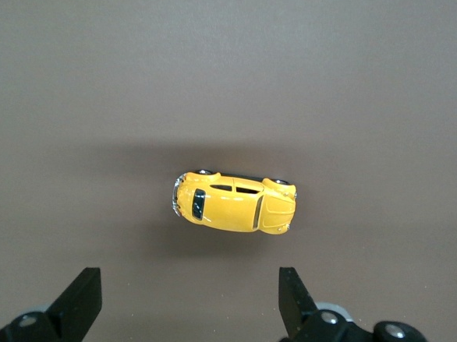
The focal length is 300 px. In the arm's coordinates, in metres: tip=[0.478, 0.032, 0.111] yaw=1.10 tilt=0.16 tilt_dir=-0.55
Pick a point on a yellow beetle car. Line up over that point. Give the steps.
Yellow beetle car: at (220, 201)
Where the gripper would land: (198, 207)
Gap right in the picture ≈ 0.017 m
Gap up in the picture ≈ 0.005 m
Picture right, in the arm's axes = (cos(yaw), sin(yaw)) = (cos(1.10), sin(1.10)) = (0.454, 0.891)
Picture up, in the arm's axes = (-sin(yaw), cos(yaw)) = (-0.891, 0.454)
Move = gap right × picture right + gap up × picture up = 0.017 × (0.454, 0.891) + 0.005 × (-0.891, 0.454) = (0.003, 0.017) m
Target = tip + move = (0.478, 0.032) + (0.003, 0.017) = (0.481, 0.049) m
Length of the move = √(0.003² + 0.017²) = 0.017 m
Lined up to begin with (within 0.02 m)? 0.017 < 0.02, so yes
